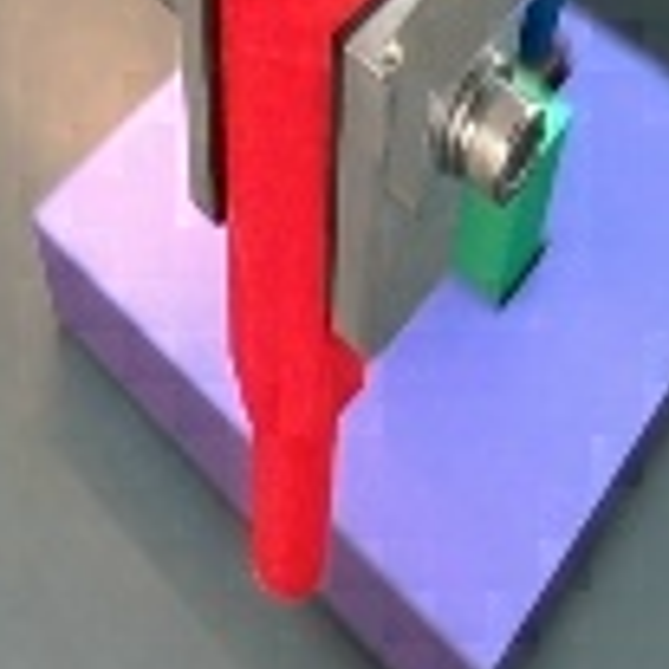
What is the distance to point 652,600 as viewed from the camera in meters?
0.41

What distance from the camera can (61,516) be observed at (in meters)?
0.41

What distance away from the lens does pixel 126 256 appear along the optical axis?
0.41 metres

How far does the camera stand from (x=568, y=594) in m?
0.41

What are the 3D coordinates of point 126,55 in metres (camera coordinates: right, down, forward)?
(-0.111, -0.110, 0.539)

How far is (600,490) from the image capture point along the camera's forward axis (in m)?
0.37

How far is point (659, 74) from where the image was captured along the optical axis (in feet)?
1.53

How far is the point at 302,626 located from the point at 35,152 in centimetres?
23.4

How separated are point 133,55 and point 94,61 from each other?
0.02 m

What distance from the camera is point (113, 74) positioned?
0.53 m

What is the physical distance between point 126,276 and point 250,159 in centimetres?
27.6

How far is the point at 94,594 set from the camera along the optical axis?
0.40m

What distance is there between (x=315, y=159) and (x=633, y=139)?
13.46 inches

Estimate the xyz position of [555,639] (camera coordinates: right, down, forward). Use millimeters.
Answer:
(86, 90, 399)

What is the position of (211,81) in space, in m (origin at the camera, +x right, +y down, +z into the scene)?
(-0.017, -0.025, 0.136)

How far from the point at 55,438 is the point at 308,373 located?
0.29 m

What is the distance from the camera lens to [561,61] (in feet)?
1.50
